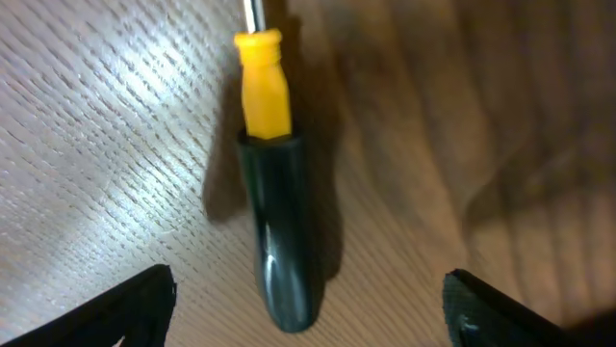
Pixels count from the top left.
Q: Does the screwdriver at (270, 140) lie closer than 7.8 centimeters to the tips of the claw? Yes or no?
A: Yes.
